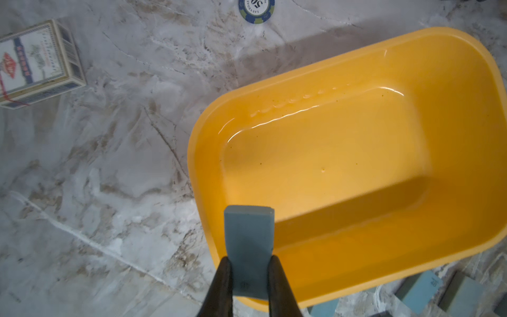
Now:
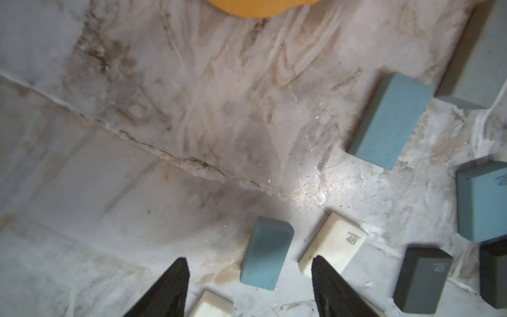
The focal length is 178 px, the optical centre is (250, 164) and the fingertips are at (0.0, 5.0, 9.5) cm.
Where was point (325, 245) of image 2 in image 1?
out of view
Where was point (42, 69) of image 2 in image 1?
[155, 265]
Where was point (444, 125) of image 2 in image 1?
[357, 295]
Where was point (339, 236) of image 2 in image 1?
out of view
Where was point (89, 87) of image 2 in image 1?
[175, 273]
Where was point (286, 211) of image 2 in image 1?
out of view
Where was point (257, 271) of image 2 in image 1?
out of view
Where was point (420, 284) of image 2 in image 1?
out of view
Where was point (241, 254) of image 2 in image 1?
out of view
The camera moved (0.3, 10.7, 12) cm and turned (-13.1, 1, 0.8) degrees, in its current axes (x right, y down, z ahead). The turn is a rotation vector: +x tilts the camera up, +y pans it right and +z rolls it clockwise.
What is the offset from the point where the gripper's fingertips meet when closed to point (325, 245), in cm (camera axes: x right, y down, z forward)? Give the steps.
In image 1: out of view, so can't triangulate
Depth by eye ≈ 11.2 cm
Right of the camera ≈ 4.7 cm
Down from the camera ≈ 4.7 cm
Offset = (right, down, depth) - fingertips = (4.7, 4.7, 11.2) - (0.0, 5.0, 9.5) = (4.7, -0.3, 1.7) cm
Between the fingers? no
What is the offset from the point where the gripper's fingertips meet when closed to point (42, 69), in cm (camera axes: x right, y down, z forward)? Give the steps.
In image 1: (155, 265)
Lens distortion: small, but non-square pixels can throw off triangulation
Depth by eye ≈ 9.6 cm
Right of the camera ≈ -11.2 cm
Down from the camera ≈ -4.8 cm
Offset = (right, down, depth) - fingertips = (-11.2, -4.8, 9.6) - (0.0, 5.0, 9.5) = (-11.2, -9.8, 0.1) cm
Between the fingers? no
